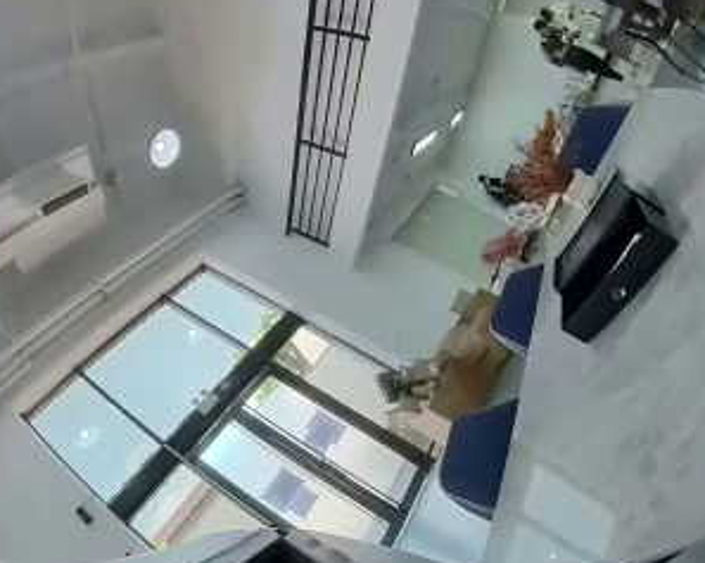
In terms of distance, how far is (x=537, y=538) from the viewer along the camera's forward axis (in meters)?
0.380

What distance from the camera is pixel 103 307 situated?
3.910m

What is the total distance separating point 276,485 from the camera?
10.626 ft

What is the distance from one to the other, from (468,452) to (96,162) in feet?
16.325

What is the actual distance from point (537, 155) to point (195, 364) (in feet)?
13.317

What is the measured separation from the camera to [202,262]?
5059mm

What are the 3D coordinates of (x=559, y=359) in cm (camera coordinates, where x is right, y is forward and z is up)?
(42.2, 68.7, -14.2)

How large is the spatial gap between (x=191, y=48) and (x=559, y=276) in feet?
17.190

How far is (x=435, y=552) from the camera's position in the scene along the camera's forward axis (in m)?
2.814

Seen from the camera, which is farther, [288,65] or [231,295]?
[231,295]

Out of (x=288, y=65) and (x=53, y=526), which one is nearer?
(x=53, y=526)

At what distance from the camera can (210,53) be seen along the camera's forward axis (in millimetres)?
4319

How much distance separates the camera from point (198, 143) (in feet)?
16.729

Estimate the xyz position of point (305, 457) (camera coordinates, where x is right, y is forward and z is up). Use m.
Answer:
(-0.470, 3.515, -1.879)

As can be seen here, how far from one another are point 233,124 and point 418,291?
3586mm

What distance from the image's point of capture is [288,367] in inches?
167.45

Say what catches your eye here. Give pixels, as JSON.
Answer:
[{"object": "box", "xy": [613, 260]}]

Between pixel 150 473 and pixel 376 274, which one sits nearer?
pixel 150 473
